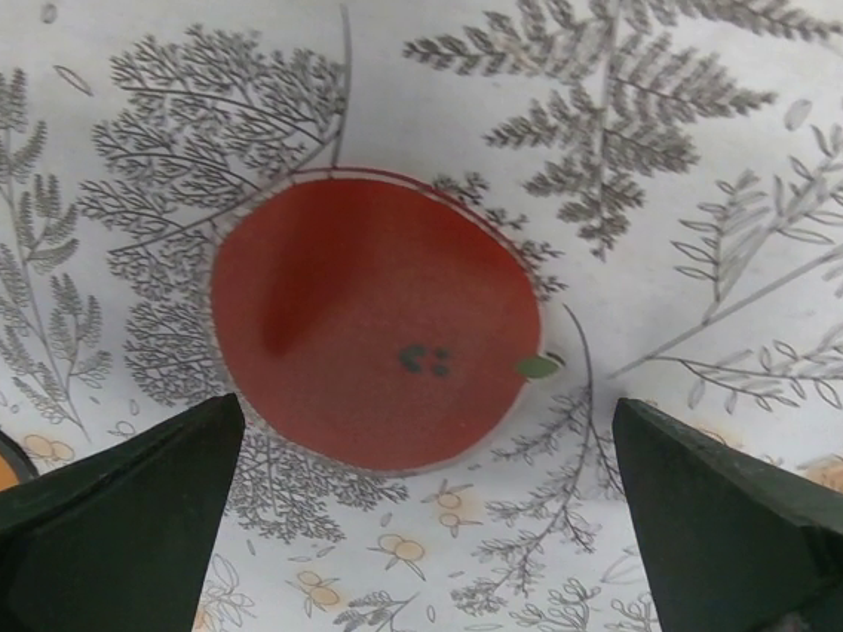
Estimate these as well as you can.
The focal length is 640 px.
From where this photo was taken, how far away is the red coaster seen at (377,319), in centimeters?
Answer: 14.6 centimeters.
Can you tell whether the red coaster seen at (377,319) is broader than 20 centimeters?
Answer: No.
